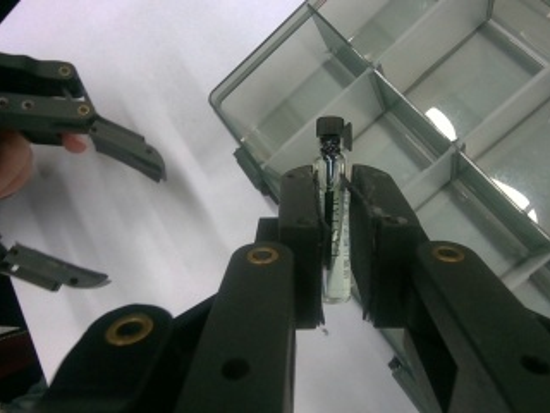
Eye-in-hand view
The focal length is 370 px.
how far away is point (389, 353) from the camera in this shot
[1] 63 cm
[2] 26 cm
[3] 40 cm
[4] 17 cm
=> 4
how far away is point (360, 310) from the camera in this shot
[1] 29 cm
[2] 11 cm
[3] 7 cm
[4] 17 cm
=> 4
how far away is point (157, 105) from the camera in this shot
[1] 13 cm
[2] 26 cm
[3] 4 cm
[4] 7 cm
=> 2
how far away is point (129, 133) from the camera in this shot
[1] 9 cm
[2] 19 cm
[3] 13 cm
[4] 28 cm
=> 2
